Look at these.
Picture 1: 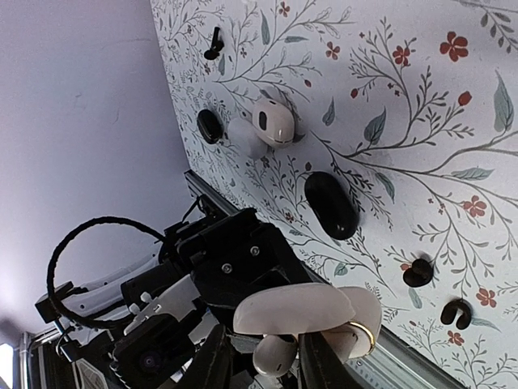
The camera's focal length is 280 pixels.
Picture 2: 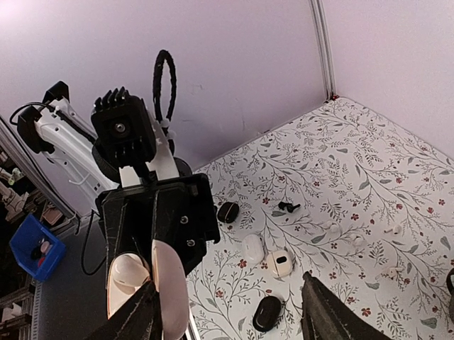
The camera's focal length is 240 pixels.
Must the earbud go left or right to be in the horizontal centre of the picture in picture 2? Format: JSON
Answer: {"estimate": "right"}
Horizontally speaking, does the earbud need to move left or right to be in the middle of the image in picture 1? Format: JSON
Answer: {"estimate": "left"}
